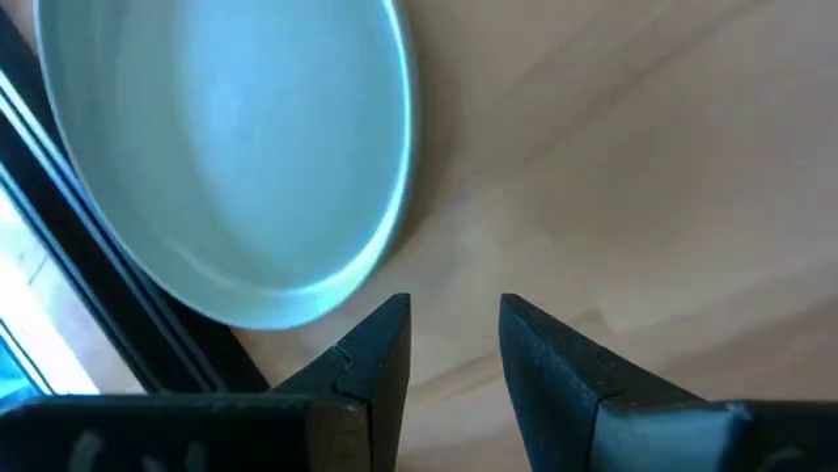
Query: What's the image-vertical offset of the white plate at (233,102) from the gripper's line in the wrist camera, in inches? A rough figure will do.
Result: 2 inches up
Query: Depth reading at the white plate at (233,102), in inches? A rough figure will do.
Result: 7 inches
Query: Determine the left-right offset of the white plate at (233,102) from the fingertips. I need it in inches. A rough figure will do.
Result: 3 inches left
